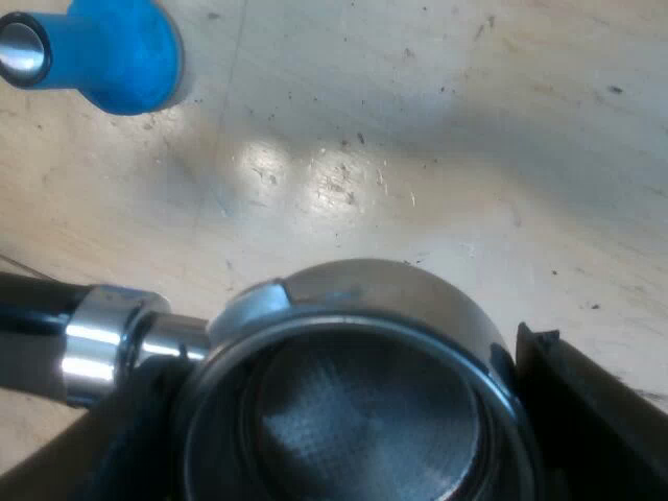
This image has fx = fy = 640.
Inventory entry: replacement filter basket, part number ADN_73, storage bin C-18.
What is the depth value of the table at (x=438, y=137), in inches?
~10 inches
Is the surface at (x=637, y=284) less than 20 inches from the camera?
yep
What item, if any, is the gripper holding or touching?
A metal portafilter
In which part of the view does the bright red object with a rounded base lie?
The object with a rounded base is blue rather than red, and it lies at the upper left.
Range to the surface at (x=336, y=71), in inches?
~10 inches
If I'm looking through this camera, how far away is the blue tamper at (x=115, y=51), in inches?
~9 inches
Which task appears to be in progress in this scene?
Handling equipment for espresso preparation
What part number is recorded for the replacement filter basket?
ADN_73
